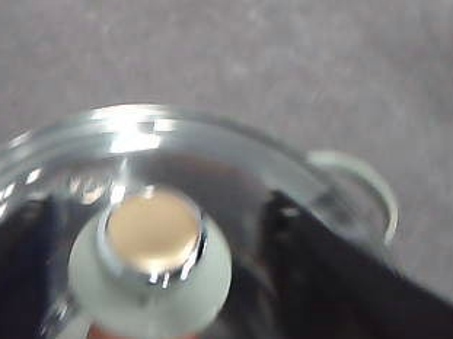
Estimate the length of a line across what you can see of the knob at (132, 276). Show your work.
Actual size ≈ 7.0 cm
Edge pixels: (75, 242), (208, 322)
Apparent size = √((208 - 75)² + (322 - 242)²) = 155 px
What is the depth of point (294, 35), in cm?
65.1
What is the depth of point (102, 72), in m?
0.60
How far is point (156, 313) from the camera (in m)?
0.28
